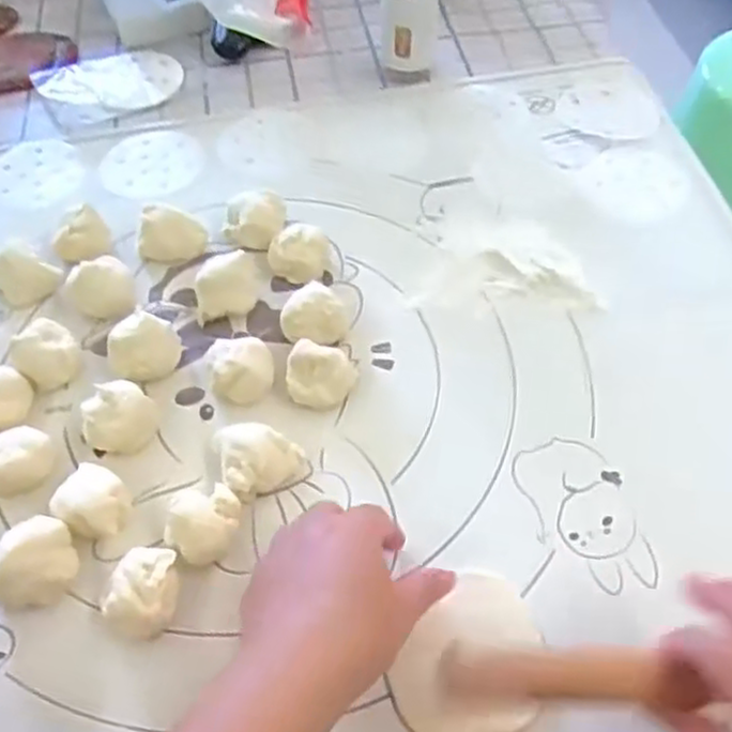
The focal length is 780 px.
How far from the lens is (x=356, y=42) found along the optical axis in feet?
2.504

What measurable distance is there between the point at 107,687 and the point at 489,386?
0.287 meters

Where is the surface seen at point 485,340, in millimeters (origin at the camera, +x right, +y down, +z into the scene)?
(82, -17, 534)

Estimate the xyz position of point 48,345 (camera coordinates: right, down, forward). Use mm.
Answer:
(-208, -14, 511)

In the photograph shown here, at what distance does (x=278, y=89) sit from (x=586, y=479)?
0.462 m

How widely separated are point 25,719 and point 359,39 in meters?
0.647

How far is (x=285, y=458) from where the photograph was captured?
46.8 cm

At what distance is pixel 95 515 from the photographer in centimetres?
43.7

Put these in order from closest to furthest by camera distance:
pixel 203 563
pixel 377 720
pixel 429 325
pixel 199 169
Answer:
pixel 377 720 → pixel 203 563 → pixel 429 325 → pixel 199 169

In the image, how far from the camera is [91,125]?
2.260 feet

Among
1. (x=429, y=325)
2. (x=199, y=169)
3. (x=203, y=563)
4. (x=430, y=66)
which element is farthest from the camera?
(x=430, y=66)

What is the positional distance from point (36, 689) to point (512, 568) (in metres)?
0.266

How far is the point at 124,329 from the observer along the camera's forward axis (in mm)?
510

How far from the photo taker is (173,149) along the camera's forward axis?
2.198 feet

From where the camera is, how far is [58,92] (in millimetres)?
703

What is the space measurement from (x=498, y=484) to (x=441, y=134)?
0.337 metres

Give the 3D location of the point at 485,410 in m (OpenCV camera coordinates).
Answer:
(0.077, 0.029, 0.503)

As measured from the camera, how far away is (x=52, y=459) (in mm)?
478

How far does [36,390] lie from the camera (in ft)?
1.701

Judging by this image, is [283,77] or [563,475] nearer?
[563,475]

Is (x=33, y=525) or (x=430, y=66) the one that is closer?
(x=33, y=525)

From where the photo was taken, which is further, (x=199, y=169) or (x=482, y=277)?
(x=199, y=169)

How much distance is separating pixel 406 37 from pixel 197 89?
19.8cm
